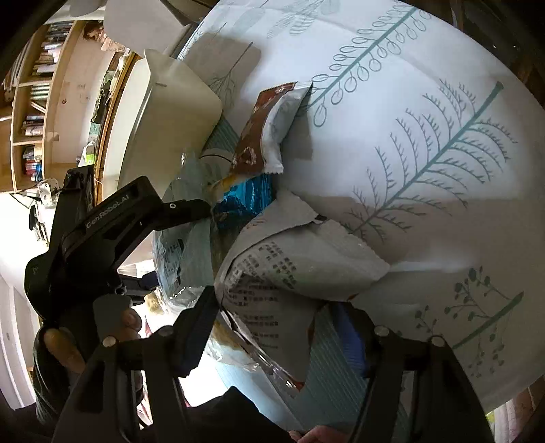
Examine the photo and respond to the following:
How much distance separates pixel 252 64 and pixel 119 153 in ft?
1.12

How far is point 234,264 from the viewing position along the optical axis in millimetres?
102

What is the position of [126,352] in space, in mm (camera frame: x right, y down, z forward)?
(-62, 50, 62)

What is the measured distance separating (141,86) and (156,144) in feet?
0.75

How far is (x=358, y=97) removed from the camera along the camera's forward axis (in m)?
0.10

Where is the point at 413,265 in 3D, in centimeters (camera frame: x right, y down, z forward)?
(7.6, 1.6, 9.4)

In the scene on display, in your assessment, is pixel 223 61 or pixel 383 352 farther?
pixel 223 61

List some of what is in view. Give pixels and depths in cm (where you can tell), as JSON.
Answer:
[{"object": "tablecloth", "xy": [426, 102], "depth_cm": 7.6}, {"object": "brown-and-white packet", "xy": [269, 133], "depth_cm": 11.9}, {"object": "shiny blue wrapper", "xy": [245, 198], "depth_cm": 13.7}, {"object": "clear pack", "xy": [184, 252]}, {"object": "crumpled white text-printed bag", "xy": [290, 269], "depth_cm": 9.6}]

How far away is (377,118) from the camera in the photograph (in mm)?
98

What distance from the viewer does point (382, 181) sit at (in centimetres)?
10.2

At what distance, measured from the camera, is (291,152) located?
0.451 feet

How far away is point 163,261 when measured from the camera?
0.17 metres

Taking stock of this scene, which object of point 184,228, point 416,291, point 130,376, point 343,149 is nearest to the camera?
point 130,376

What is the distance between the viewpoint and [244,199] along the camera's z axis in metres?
0.14

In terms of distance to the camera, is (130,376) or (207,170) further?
(207,170)

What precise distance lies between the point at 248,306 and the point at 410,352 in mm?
79

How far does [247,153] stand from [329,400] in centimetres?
19.9

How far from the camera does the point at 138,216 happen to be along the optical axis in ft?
0.39
